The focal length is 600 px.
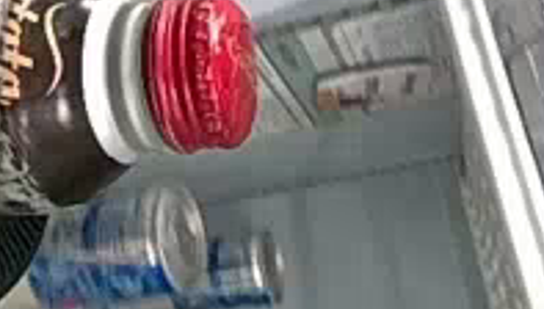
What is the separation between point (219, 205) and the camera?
601mm

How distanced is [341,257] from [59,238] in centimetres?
33.2

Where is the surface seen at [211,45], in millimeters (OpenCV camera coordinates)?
(-13, -23, 126)

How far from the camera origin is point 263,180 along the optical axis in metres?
0.536

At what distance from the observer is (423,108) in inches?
15.93

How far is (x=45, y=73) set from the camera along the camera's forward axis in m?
0.126

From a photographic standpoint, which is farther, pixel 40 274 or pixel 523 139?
pixel 40 274

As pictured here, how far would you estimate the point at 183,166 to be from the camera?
0.484 m

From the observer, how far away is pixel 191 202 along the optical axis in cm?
30.6

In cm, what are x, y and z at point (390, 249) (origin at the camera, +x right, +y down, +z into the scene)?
(10.5, 8.3, 55.1)

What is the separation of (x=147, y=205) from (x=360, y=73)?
145 mm

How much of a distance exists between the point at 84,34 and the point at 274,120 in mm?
281

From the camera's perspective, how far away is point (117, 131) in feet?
0.448

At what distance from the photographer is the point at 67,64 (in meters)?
0.128

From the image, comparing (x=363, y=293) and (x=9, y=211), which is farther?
(x=363, y=293)

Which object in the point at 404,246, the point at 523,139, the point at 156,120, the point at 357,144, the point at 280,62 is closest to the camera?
the point at 156,120

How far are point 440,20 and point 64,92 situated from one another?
225mm

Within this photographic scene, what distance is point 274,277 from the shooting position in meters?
0.419

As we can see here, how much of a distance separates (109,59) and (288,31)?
0.178 meters

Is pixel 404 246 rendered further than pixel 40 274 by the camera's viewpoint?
Yes

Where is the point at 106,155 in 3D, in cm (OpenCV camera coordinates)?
(-3.9, 0.0, 14.1)

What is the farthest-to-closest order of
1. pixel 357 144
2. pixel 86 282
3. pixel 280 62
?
1. pixel 357 144
2. pixel 280 62
3. pixel 86 282
